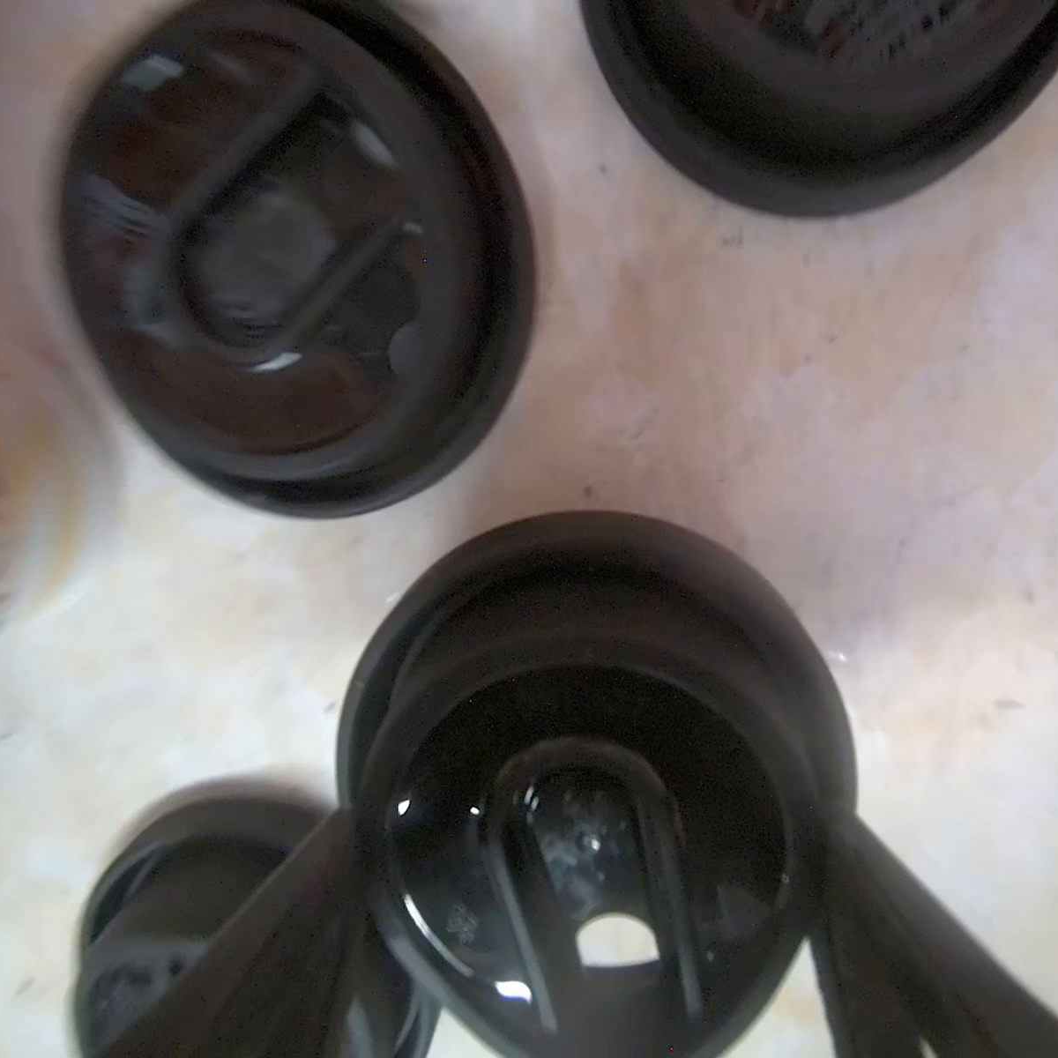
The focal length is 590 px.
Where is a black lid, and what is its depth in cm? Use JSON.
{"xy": [295, 214], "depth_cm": 10.3}
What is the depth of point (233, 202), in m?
0.10
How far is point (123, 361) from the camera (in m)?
0.11
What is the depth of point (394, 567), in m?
0.13
